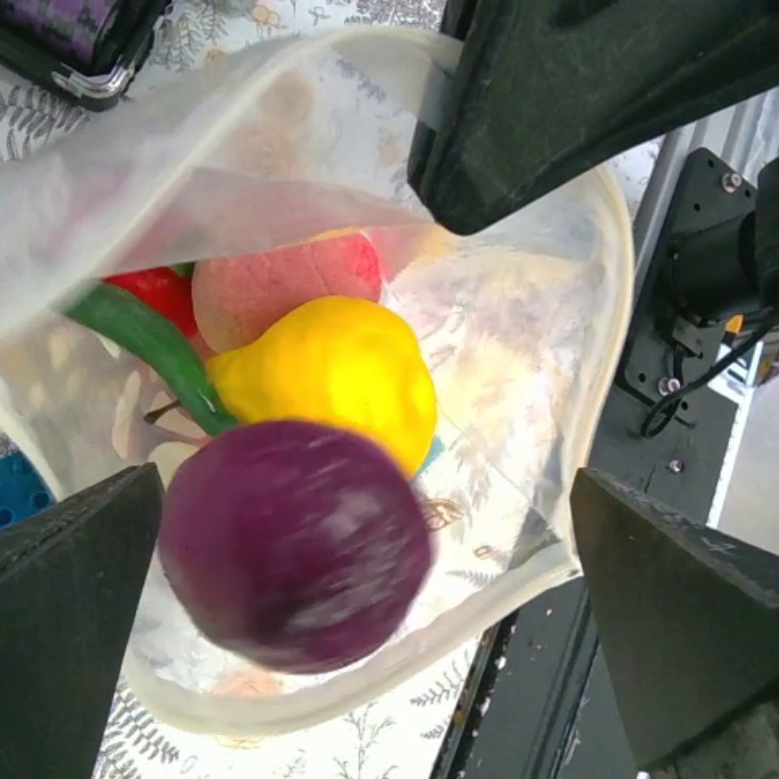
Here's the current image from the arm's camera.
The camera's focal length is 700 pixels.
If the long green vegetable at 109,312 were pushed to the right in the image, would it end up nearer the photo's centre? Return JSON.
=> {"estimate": "yes"}
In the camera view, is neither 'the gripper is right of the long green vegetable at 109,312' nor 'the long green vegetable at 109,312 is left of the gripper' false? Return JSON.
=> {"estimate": "yes"}
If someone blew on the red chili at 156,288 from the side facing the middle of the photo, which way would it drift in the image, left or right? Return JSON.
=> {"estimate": "left"}
